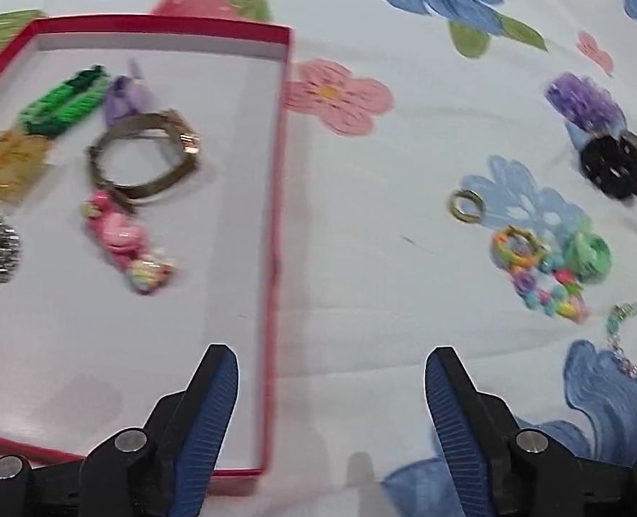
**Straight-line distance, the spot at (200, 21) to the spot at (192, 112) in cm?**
8.3

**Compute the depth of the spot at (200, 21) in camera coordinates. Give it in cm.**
28.0

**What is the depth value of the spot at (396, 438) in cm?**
17.2

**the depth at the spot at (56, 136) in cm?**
22.8

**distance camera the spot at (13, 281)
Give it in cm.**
17.6

